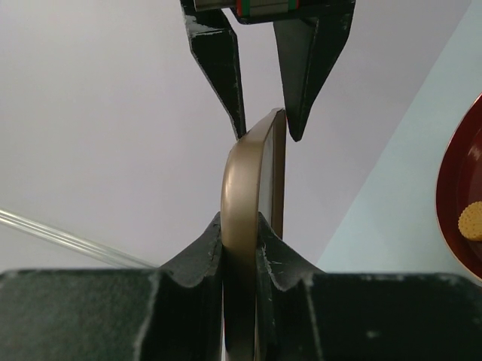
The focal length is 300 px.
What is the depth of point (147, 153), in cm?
70.5
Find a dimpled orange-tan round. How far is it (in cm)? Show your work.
Location: (471, 217)
Endpoints: (469, 204), (469, 240)
Size in the image = 240 - 204 = 36 px
True size ≈ 4.5 cm
Depth = focal length × true size / size in the image = 300 × 4.5 / 36 = 37.5 cm
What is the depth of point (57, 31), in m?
0.620
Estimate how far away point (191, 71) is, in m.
0.623
